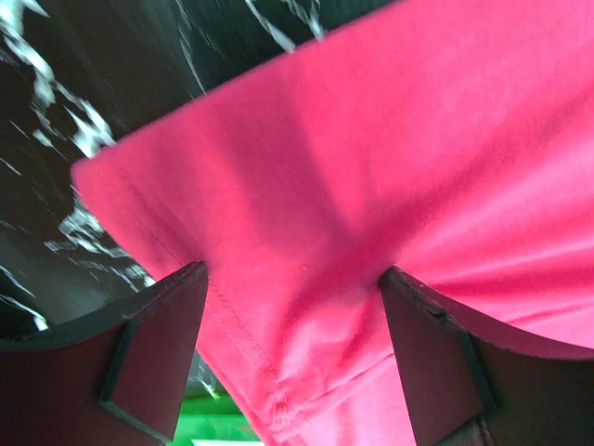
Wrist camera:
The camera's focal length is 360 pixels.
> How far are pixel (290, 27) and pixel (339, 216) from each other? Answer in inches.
about 2.7 inches
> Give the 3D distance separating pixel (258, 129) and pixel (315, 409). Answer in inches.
about 5.8 inches
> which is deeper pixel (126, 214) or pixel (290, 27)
pixel (126, 214)
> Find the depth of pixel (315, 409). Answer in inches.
about 7.5 inches
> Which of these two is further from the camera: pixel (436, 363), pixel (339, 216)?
pixel (339, 216)
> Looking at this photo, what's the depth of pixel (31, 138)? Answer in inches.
about 5.5 inches
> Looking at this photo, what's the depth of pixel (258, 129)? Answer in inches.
about 5.0 inches
